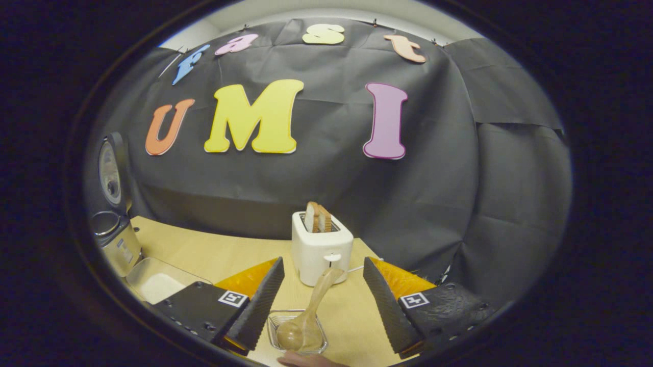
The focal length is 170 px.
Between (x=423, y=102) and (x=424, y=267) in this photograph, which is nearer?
(x=423, y=102)

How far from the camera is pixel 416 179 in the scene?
535mm

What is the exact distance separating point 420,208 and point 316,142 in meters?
0.455

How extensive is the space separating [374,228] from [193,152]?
0.777 meters

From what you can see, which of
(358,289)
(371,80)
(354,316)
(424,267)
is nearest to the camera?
(354,316)

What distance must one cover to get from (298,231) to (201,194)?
419mm

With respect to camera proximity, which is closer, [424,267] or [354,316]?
[354,316]

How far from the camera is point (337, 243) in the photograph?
0.329 m

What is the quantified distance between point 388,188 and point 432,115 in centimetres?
38.1

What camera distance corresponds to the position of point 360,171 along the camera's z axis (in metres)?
0.524

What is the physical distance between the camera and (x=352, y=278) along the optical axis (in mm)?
402

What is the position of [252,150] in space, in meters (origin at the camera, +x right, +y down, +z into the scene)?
(-0.228, -0.178, 0.487)

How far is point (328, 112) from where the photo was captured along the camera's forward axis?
470 millimetres

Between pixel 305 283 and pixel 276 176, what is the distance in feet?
1.189

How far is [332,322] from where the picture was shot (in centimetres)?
23.8

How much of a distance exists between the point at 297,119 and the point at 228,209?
1.369 feet

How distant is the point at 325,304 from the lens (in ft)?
0.966

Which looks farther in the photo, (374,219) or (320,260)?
(374,219)

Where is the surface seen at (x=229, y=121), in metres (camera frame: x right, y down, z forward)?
(-0.324, -0.306, 0.458)

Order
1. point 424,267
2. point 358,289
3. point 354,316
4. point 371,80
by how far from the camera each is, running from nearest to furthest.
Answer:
point 354,316
point 358,289
point 371,80
point 424,267

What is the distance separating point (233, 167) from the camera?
491mm

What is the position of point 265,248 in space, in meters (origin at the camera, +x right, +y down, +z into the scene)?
(-0.197, 0.190, 0.522)

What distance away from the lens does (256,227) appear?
56.0 centimetres
